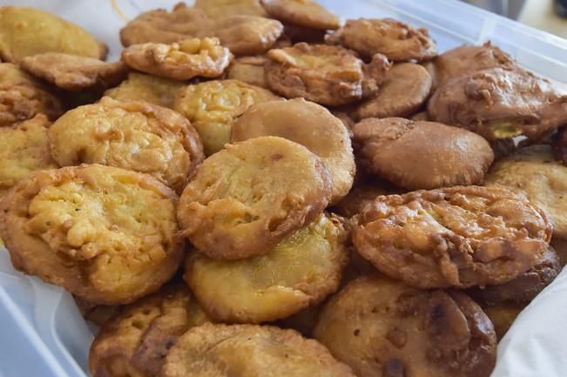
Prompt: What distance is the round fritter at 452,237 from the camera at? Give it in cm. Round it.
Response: about 33 cm

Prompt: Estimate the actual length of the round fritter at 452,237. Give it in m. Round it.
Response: about 0.07 m

